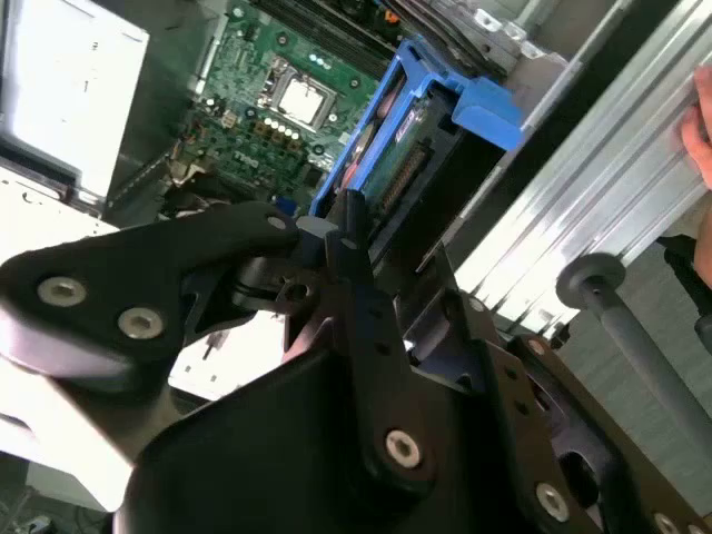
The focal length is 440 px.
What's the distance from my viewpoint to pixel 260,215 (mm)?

It's about 110mm away.

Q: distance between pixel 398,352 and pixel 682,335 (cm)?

They're about 203.5cm apart.

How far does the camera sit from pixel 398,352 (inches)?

Approximately 3.3in.

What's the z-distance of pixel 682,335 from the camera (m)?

1.671m from the camera.

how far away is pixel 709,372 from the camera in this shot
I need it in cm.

Estimated at 178.0cm.

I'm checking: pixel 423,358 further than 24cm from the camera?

no

